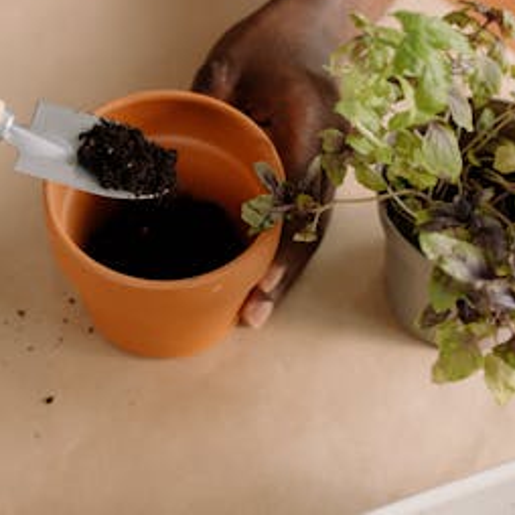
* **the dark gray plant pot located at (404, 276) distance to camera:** 84.2 centimetres
